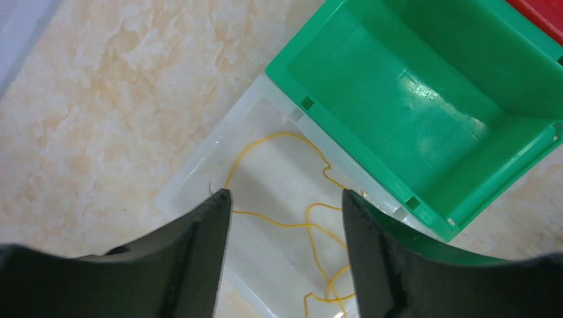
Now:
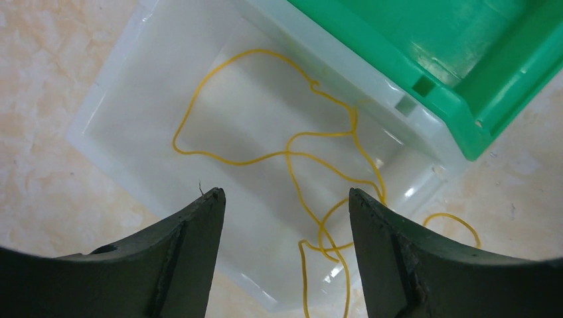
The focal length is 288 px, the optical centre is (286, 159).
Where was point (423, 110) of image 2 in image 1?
[412, 218]
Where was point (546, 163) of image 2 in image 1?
[501, 244]
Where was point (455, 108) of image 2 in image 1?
[433, 219]
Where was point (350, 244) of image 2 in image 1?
[350, 295]
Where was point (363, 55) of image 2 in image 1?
[375, 178]
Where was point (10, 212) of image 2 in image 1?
[65, 235]
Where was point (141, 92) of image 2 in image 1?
[209, 170]
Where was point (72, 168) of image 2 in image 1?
[125, 205]
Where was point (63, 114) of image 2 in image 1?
[125, 161]
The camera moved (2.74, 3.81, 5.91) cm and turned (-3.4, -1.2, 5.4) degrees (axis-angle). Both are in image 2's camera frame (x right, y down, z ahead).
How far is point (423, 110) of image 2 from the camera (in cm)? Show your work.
Same point in image 1: (412, 218)
Lens distortion: small
With the camera's turn undone = (412, 218) rotated by (3.4, 1.2, -5.4) degrees = (422, 189)
Disparity in y = 189 - 110 = 79 px
Pixels from centre = 189 - 159 = 30 px
Depth = (focal length * move down - pixels from centre * move ahead) / disparity = (288 * 3.81 - 30 * 5.91) / 79 = (1097.28 - 177.3) / 79 = 919.98 / 79 = 11.6 cm
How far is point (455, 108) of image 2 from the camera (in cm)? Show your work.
Same point in image 1: (433, 219)
Lens distortion: small
With the camera's turn undone = (433, 219) rotated by (3.4, 1.2, -5.4) degrees = (444, 188)
Disparity in y = 188 - 108 = 80 px
Pixels from centre = 188 - 159 = 29 px
Depth = (focal length * move down - pixels from centre * move ahead) / disparity = (288 * 3.81 - 29 * 5.91) / 80 = (1097.28 - 171.39) / 80 = 925.89 / 80 = 11.6 cm
